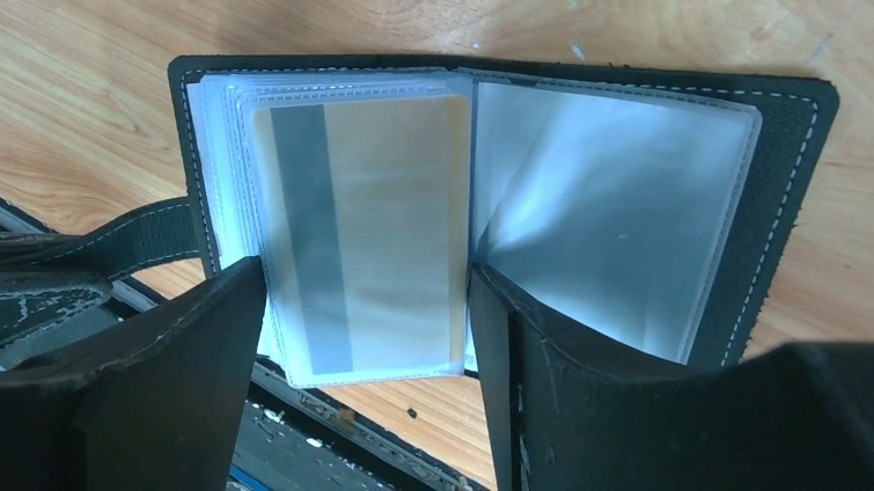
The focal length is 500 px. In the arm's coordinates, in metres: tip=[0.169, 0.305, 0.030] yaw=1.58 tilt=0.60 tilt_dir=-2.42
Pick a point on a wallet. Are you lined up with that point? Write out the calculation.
Wallet: at (388, 169)
Spot straight below the gripper: (365, 270)
Gap right in the picture ≈ 0.009 m
Gap up in the picture ≈ 0.035 m
Picture right, in the arm's axes = (cos(yaw), sin(yaw)) = (cos(1.58), sin(1.58)) = (-0.009, 1.000)
Picture up, in the arm's axes = (-sin(yaw), cos(yaw)) = (-1.000, -0.009)
Move = gap right × picture right + gap up × picture up = 0.009 × (-0.009, 1.000) + 0.035 × (-1.000, -0.009) = (-0.035, 0.009) m
Goal = tip + move = (0.169, 0.305) + (-0.035, 0.009) = (0.134, 0.314) m
Distance to move = √((-0.035)² + 0.009²) = 0.036 m
Lined up (within 0.02 m)? 0.036 ≥ 0.02, so no
